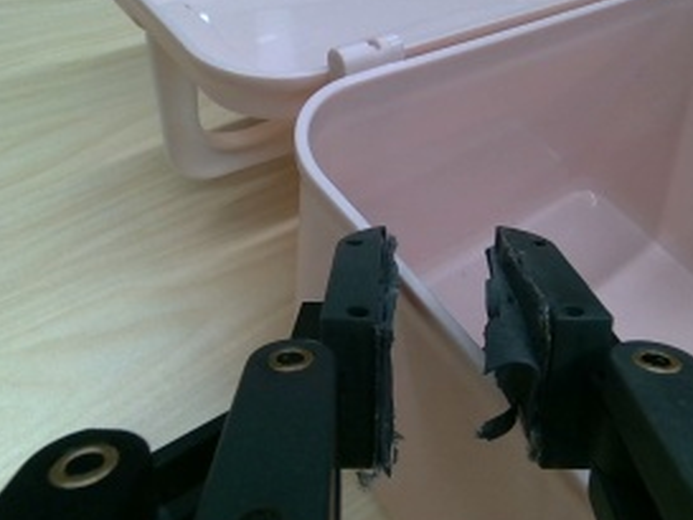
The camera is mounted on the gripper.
Checking: how far is the spot at pixel (168, 123) from my camera right now?
About 9.0 in
Please tell me the depth of the spot at pixel (313, 168) as seen from the camera.
About 4.3 in
What is the distance between the camera and the spot at pixel (552, 34)?
About 7.1 in
Guess how far the spot at pixel (8, 156) is from the lens.
About 10.8 in
How far apart, point to point, are the spot at pixel (313, 168) and the spot at pixel (8, 156)?
About 9.0 in
Give me the depth of the spot at pixel (458, 298).
About 9.8 in
Roughly how far is the spot at pixel (77, 465) from the spot at pixel (458, 298) in the actual scene?
About 8.1 in
camera to the spot at pixel (524, 100) distance pls
About 7.9 in
